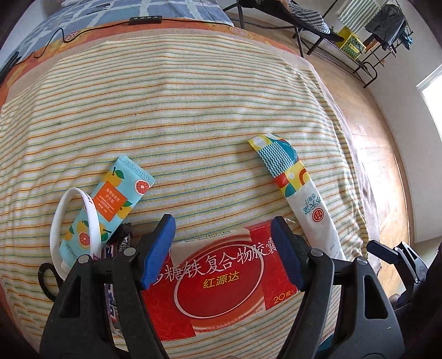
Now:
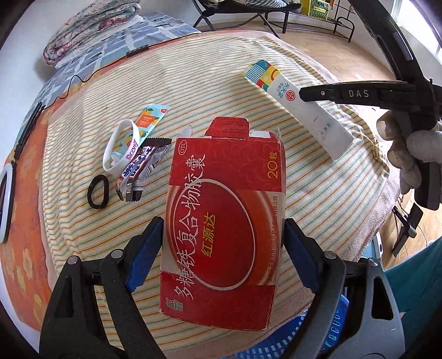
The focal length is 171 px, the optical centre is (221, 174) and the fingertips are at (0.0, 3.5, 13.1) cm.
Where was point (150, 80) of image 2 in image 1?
[137, 91]
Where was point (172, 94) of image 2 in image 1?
[164, 148]
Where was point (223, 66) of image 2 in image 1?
[255, 111]
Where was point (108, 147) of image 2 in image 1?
[53, 230]
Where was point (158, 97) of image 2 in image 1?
[140, 142]
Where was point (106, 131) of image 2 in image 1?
[52, 180]
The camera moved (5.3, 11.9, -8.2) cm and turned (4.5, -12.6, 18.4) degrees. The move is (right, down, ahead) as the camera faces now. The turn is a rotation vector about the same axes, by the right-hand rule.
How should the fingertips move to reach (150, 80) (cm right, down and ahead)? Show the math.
Match in image 1: (137, 91)
Lens distortion: too large to triangulate
Estimated depth ≈ 24.7 cm
Right of the camera ≈ -12.5 cm
Down from the camera ≈ -16.5 cm
Offset = (right, down, depth) - fingertips = (-12.5, -16.5, 24.7) - (0.0, 3.5, 13.1) = (-12.5, -20.0, 11.6) cm
Would the fingertips close on that exact spot? no
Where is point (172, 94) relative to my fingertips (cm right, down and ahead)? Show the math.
Match in image 1: (164, 148)
Lens distortion: too large to triangulate
Estimated depth ≈ 22.7 cm
Right of the camera ≈ -7.3 cm
Down from the camera ≈ -11.9 cm
Offset = (right, down, depth) - fingertips = (-7.3, -11.9, 22.7) - (0.0, 3.5, 13.1) = (-7.3, -15.4, 9.6) cm
Would the fingertips close on that exact spot? no
